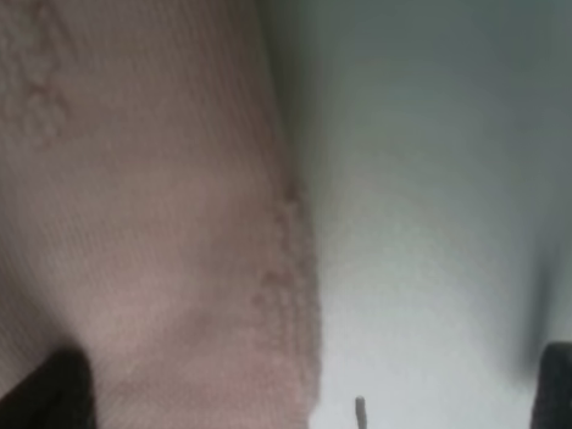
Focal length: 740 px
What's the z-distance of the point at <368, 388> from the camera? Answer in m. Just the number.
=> 0.121
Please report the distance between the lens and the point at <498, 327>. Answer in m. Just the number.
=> 0.117
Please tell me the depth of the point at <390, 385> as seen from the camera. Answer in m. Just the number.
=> 0.121
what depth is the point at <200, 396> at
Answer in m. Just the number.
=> 0.120
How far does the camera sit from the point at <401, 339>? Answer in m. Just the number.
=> 0.117
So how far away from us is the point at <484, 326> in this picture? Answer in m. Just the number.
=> 0.116
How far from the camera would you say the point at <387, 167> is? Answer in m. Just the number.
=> 0.101
